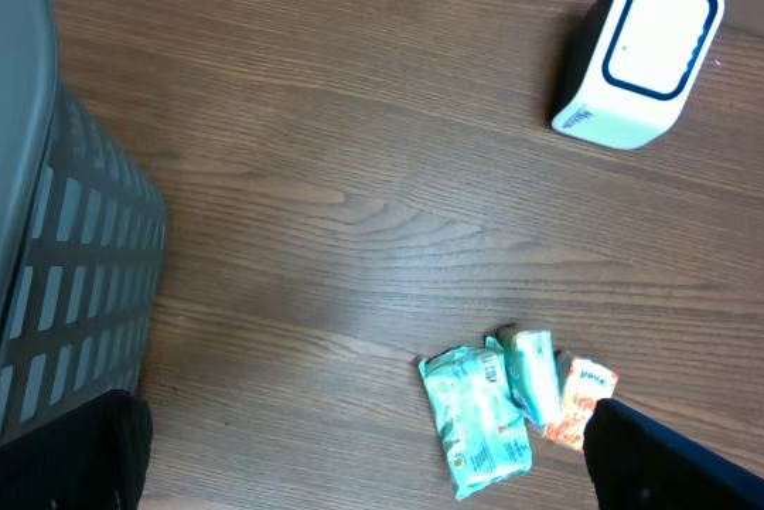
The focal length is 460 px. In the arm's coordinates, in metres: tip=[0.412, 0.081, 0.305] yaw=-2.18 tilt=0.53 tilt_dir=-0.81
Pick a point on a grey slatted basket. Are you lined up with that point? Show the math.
Grey slatted basket: at (7, 142)
Spot straight below the gripper: (320, 315)
Offset right in the picture ≈ -0.100 m
Offset up in the picture ≈ 0.068 m
Picture right, in the arm's axes = (cos(yaw), sin(yaw)) = (cos(-2.18), sin(-2.18)) = (-0.572, -0.820)
Picture up, in the arm's axes = (-sin(yaw), cos(yaw)) = (0.820, -0.572)
Move = offset right × picture right + offset up × picture up = -0.100 × (-0.572, -0.820) + 0.068 × (0.820, -0.572) = (0.113, 0.043) m
Goal = tip + move = (0.412, 0.081) + (0.113, 0.043) = (0.525, 0.124) m
Length of the move = √(0.113² + 0.043²) = 0.121 m
Lined up (within 0.02 m)? 0.121 ≥ 0.02, so no
